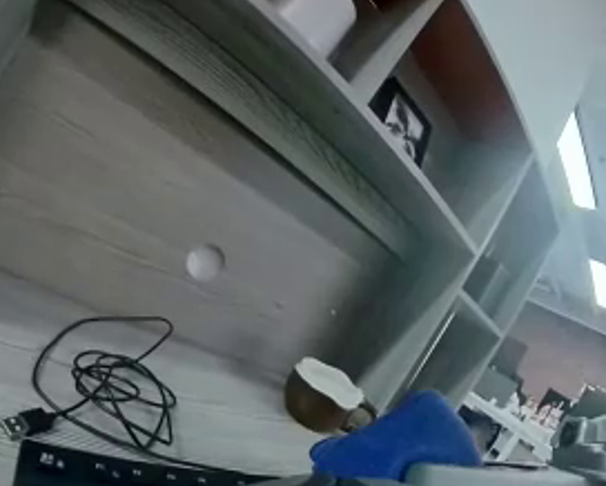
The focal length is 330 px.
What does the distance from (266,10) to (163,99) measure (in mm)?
164

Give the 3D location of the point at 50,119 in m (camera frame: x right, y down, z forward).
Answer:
(-0.265, -0.140, 0.317)

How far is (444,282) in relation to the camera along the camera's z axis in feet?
1.659

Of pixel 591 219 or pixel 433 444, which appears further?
pixel 591 219

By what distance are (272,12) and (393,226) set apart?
14.58 inches

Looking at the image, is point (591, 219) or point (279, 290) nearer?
point (279, 290)

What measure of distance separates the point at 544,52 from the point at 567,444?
95.4 centimetres

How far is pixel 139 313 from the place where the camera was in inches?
15.97

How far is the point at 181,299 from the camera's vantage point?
0.432 m

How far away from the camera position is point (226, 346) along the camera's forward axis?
47.4 centimetres

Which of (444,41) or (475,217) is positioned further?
(475,217)

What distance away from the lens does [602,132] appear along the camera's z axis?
1.945 m

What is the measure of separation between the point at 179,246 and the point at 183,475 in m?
0.299

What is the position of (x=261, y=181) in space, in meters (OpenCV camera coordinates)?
(-0.054, -0.081, 0.451)

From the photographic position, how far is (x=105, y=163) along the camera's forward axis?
1.171 ft

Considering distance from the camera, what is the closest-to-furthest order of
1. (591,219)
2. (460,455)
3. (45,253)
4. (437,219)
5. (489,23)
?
(460,455), (45,253), (437,219), (489,23), (591,219)

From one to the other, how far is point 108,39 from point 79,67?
43 millimetres

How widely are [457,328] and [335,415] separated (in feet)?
1.498

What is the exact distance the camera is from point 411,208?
0.488 metres

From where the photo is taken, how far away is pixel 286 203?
475 mm

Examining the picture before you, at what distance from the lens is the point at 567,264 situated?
3.713 m

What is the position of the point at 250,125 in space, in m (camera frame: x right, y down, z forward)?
(-0.064, -0.142, 0.410)

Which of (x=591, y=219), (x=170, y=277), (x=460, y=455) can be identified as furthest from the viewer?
(x=591, y=219)
